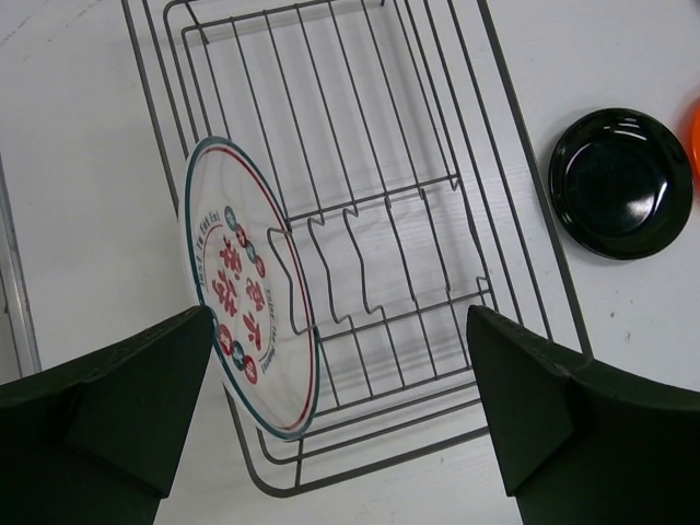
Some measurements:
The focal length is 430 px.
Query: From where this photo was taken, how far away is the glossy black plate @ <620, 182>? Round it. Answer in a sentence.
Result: The distance from the camera to the glossy black plate @ <620, 182> is 0.42 metres.
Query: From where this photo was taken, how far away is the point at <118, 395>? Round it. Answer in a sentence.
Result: The distance from the camera to the point at <118, 395> is 0.09 metres.
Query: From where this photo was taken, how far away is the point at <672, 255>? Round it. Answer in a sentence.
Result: The distance from the camera to the point at <672, 255> is 0.43 metres.
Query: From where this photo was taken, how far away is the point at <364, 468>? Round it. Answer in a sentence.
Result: The distance from the camera to the point at <364, 468> is 0.39 metres.
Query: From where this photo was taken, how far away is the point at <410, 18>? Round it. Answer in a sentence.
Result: The distance from the camera to the point at <410, 18> is 0.42 metres.
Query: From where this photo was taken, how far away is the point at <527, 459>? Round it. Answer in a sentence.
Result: The distance from the camera to the point at <527, 459> is 0.10 metres.
